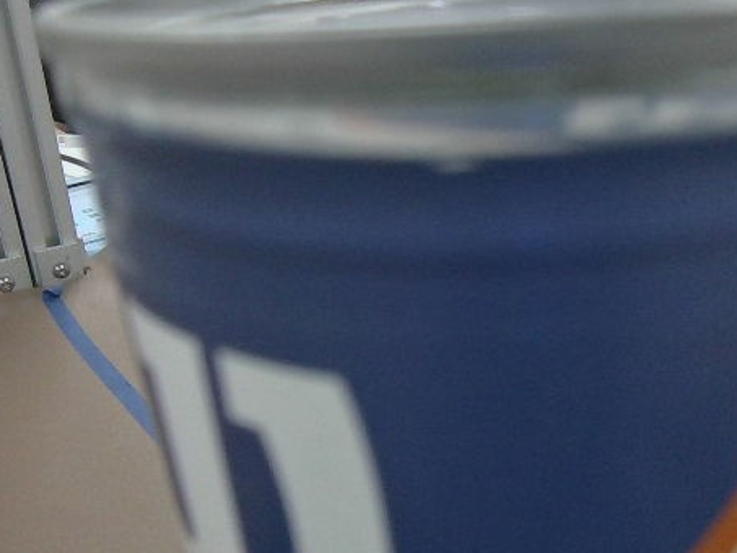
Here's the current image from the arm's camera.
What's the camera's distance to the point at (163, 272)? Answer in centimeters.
16.6 cm

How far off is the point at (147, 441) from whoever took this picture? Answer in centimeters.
35.0 cm

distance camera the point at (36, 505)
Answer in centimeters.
31.5 cm

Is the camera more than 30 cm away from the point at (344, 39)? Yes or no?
no

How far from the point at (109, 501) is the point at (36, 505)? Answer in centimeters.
2.9 cm

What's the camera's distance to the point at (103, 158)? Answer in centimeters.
18.0 cm

